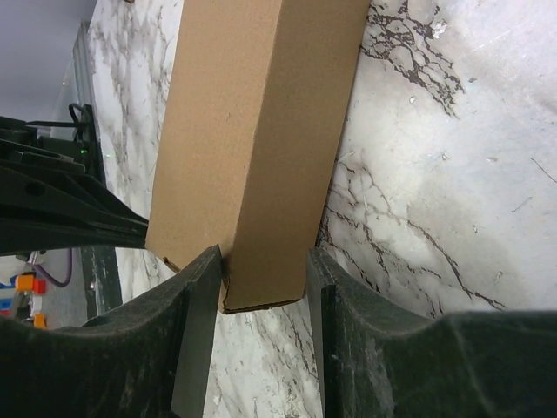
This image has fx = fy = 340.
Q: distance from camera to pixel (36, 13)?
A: Its depth is about 23.0 in.
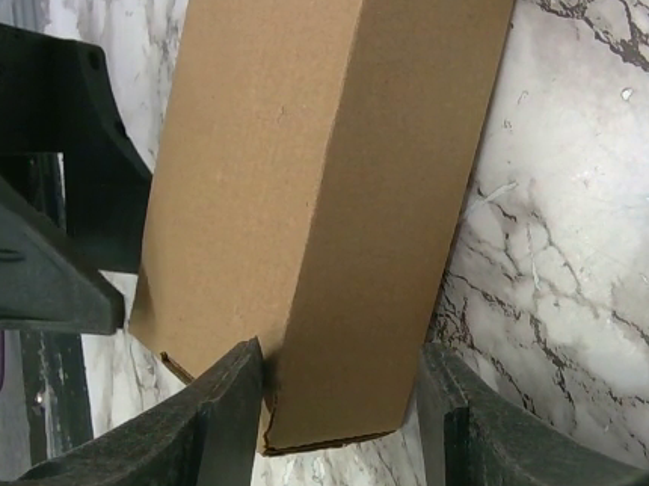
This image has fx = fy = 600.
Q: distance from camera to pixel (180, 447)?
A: Its depth is about 3.4 in.
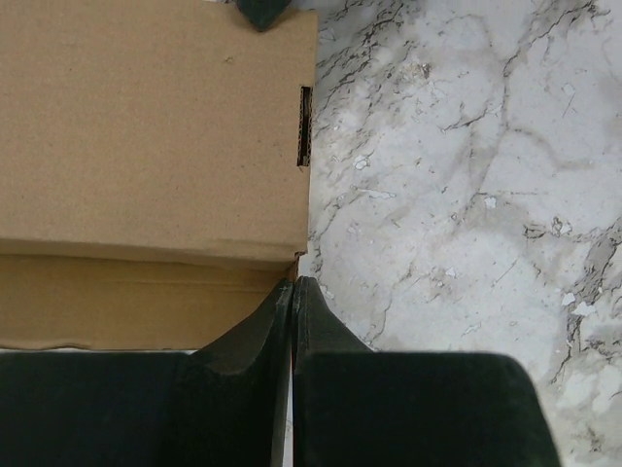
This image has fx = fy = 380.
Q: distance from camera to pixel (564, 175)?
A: Its depth is about 8.3 in.
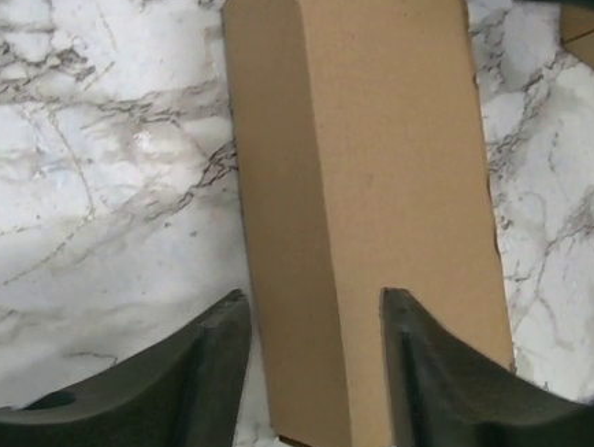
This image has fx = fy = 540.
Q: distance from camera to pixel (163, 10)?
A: Its depth is about 8.5 in.
